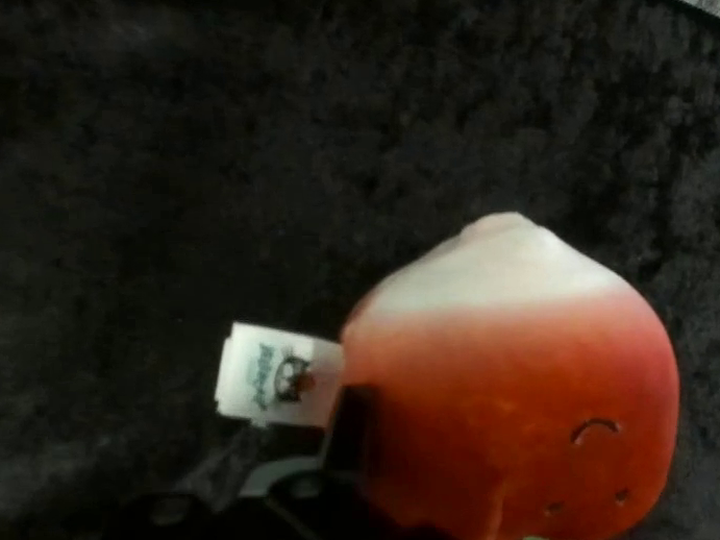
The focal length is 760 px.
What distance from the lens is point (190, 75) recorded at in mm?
199

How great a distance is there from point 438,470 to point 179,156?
104 millimetres

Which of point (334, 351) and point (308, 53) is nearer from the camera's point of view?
point (334, 351)

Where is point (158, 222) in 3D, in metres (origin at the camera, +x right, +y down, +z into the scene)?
(-0.050, -0.012, 0.199)

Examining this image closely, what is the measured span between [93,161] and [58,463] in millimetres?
75

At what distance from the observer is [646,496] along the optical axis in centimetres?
15.5

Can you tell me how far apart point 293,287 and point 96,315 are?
0.160 ft

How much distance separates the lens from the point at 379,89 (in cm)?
20.6

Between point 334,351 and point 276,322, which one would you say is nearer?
point 334,351

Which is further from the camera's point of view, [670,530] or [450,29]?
[670,530]

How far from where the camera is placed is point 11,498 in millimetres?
195

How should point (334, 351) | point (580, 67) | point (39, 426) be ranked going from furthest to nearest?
point (580, 67), point (39, 426), point (334, 351)

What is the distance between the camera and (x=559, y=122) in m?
0.21

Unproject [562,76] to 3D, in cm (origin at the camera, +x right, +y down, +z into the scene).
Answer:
(5.7, -5.5, 21.5)

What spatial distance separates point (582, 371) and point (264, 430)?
9.4 centimetres

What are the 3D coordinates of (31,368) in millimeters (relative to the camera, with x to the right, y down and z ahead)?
(-80, 24, 195)

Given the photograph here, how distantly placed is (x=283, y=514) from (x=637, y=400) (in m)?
0.08

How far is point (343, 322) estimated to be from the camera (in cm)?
20.7

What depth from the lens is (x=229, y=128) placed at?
0.20m

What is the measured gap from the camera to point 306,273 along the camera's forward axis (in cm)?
20.5

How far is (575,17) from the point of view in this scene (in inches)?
8.45

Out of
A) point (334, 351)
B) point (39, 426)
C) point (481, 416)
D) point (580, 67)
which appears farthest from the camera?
point (580, 67)
